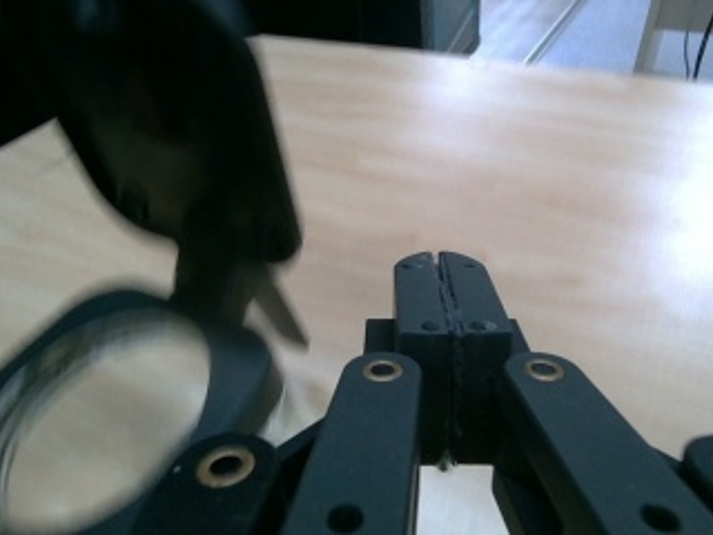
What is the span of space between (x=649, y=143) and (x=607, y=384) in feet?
0.633

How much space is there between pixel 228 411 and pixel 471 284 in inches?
2.59

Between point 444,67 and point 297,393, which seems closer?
point 297,393

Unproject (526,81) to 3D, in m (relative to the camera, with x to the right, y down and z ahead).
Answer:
(0.140, -0.152, 0.384)

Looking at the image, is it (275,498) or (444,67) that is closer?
(275,498)

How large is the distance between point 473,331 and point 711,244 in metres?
0.224

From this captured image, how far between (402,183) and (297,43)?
297 millimetres

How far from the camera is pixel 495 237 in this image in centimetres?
26.0

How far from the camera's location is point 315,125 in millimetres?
383

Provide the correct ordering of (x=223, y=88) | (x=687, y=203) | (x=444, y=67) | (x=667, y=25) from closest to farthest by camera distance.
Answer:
(x=223, y=88), (x=687, y=203), (x=444, y=67), (x=667, y=25)

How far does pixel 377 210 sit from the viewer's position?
0.294 meters

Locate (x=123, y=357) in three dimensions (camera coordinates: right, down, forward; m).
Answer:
(-0.112, 0.044, 0.243)

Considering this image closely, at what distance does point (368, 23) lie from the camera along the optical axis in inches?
55.34

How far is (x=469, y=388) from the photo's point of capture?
0.078 m

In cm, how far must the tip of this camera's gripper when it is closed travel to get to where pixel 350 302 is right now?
13.4

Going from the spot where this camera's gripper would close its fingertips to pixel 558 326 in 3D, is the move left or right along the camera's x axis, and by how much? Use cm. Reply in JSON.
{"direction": "right", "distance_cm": 7.3}

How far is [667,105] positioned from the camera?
32.9 centimetres

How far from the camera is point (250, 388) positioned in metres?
0.121

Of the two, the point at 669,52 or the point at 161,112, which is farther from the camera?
the point at 669,52

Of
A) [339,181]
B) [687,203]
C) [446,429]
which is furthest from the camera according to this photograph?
[339,181]

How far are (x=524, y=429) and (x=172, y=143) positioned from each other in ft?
0.341

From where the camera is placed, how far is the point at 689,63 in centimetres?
123.7

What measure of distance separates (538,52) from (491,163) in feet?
6.103

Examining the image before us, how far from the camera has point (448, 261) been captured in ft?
0.355

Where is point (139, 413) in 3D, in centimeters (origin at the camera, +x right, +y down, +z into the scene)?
(-9.4, 6.3, 21.8)

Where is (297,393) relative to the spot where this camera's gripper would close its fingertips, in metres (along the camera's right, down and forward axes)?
(-0.043, 0.048, 0.100)

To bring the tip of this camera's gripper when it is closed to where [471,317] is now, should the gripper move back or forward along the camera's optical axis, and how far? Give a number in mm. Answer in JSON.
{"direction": "back", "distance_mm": 29}
